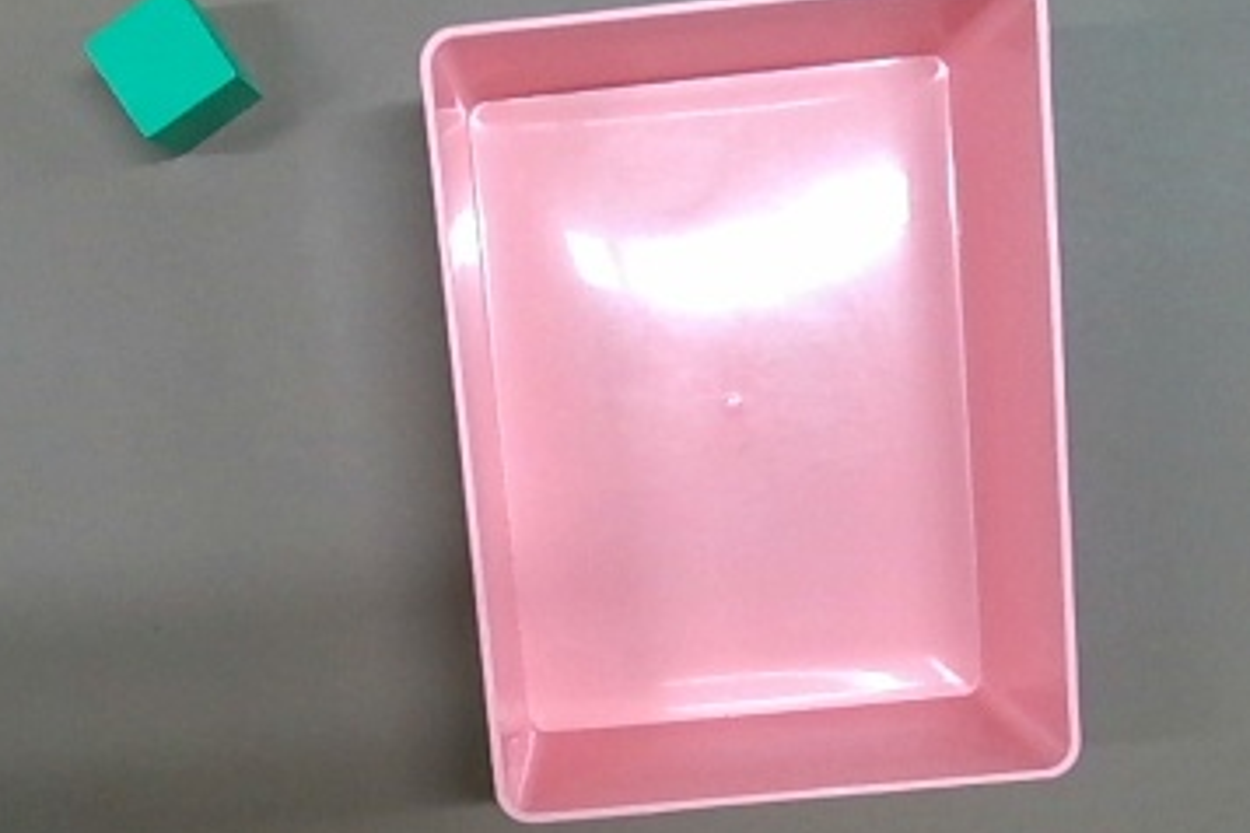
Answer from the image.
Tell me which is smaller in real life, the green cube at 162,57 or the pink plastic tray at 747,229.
The green cube.
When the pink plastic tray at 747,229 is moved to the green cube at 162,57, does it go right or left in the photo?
Left.
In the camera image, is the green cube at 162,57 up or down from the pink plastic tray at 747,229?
Up.
